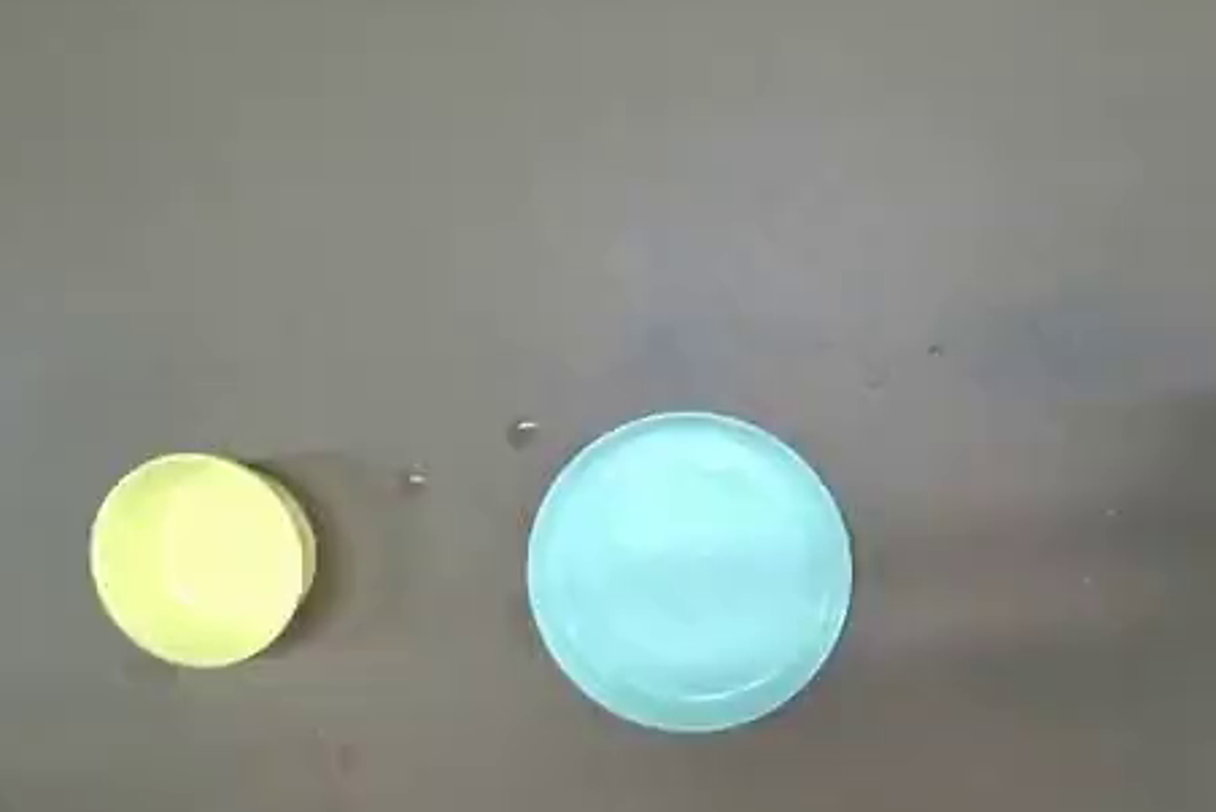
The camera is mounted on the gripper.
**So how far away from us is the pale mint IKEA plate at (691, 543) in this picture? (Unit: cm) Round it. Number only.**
61

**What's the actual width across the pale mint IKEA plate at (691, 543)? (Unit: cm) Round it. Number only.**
18

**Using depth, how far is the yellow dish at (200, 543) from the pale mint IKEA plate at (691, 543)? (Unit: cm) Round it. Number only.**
29

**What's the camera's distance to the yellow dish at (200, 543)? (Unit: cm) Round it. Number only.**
61

